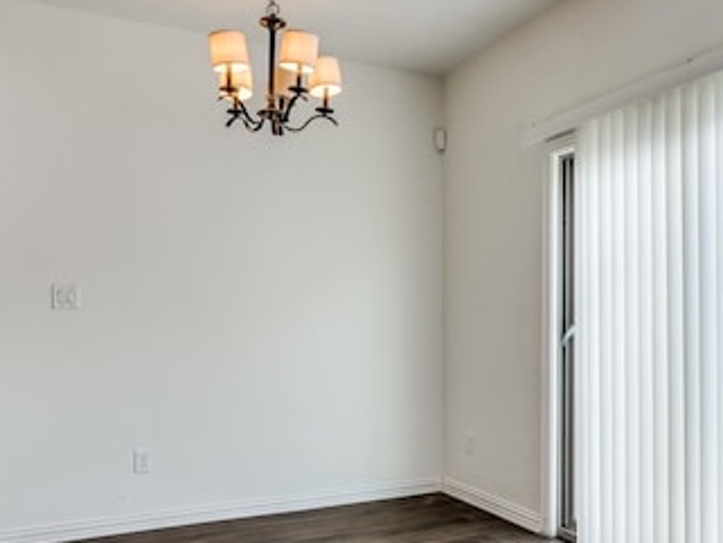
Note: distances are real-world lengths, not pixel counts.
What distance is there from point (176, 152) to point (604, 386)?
8.74 feet

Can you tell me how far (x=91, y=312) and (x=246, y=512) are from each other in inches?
57.1

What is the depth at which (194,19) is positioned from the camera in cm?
394

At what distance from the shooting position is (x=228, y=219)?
13.7 feet

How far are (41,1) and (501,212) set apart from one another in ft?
8.89

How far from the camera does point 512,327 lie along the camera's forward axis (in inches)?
156

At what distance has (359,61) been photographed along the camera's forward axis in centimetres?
452

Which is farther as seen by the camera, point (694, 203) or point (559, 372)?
point (559, 372)

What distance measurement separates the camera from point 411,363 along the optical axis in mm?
4595

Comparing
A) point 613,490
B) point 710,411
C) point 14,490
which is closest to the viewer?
point 710,411

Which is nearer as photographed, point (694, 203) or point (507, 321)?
point (694, 203)

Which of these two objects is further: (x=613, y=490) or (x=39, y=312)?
(x=39, y=312)

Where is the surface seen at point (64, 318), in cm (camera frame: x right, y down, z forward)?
(-156, 26, 380)

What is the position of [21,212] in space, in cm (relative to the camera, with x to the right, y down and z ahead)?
(-174, -29, 375)

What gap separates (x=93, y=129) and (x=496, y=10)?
2258 millimetres

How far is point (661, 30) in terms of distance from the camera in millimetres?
2936

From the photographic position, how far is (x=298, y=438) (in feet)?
14.0

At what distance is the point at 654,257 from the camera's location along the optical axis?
2.90 m

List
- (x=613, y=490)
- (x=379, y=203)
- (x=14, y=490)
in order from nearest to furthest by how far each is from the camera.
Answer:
(x=613, y=490)
(x=14, y=490)
(x=379, y=203)

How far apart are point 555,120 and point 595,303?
974 mm

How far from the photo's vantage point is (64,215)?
12.5ft

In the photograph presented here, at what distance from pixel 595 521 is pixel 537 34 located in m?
2.58

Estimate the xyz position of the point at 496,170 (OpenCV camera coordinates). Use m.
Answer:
(0.83, -0.61, 4.16)
